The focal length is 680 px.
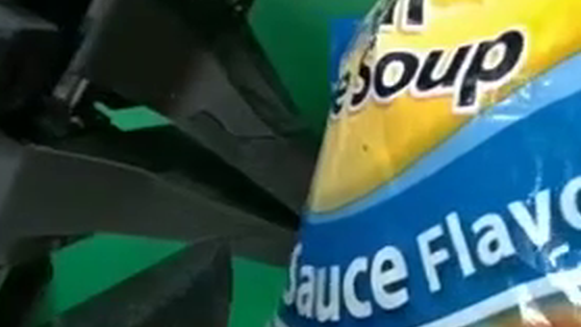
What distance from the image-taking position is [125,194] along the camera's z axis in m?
0.156

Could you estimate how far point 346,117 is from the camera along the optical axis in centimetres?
11.0

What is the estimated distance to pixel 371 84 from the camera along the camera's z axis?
4.18 inches

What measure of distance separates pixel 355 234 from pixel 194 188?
65mm

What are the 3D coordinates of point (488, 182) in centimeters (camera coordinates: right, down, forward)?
(2.5, 0.2, 8.4)

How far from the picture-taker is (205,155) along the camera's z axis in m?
0.164

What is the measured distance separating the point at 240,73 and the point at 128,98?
0.080 feet

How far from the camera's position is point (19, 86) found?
14.6 centimetres

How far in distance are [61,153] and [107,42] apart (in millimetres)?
25

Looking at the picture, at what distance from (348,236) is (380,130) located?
17mm

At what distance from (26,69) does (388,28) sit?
0.256 ft

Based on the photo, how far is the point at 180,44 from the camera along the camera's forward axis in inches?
5.85

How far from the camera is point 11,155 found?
14.8 centimetres

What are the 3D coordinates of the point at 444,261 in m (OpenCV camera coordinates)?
(0.020, 0.013, 0.086)

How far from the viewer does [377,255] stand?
0.312 feet

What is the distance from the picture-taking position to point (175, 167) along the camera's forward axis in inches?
6.25

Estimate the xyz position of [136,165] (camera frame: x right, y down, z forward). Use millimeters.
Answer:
(-33, 0, 155)

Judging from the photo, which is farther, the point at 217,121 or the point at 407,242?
the point at 217,121

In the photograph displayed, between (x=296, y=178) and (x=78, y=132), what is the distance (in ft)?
0.159
